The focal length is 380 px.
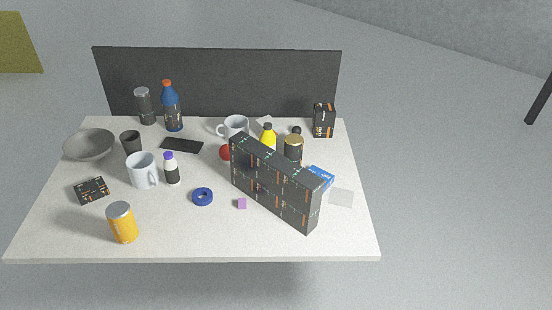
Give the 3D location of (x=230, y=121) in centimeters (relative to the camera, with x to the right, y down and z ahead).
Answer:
(-17.6, -12.9, 144.9)

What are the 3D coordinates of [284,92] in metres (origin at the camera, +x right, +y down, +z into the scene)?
(0.039, -0.296, 1.788)

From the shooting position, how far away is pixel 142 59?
5.427 feet

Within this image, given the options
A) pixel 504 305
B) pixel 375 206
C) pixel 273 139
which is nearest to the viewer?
pixel 273 139

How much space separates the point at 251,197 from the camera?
1.23 meters

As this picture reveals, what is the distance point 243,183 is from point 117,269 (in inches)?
46.08

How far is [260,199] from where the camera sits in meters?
1.20

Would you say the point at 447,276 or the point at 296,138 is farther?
the point at 447,276

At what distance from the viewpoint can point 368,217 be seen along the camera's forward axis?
3.906 feet

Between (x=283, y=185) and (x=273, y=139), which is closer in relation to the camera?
(x=283, y=185)

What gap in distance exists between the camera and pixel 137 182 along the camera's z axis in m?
1.23

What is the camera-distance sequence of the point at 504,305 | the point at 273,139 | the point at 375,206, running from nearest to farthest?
the point at 273,139 → the point at 504,305 → the point at 375,206

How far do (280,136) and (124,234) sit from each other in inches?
24.49

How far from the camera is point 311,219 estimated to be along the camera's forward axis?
109.1 centimetres

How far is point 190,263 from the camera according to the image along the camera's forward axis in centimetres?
202.6

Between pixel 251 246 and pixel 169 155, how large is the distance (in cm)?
38.3

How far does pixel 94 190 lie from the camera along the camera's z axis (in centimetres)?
120.4

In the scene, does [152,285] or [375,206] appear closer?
[152,285]

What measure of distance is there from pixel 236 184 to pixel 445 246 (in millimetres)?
1489

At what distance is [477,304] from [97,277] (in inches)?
76.52

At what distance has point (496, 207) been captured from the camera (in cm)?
240.2

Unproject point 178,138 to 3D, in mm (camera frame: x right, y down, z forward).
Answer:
(-371, -65, 1444)

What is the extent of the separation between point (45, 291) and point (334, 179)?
1587mm
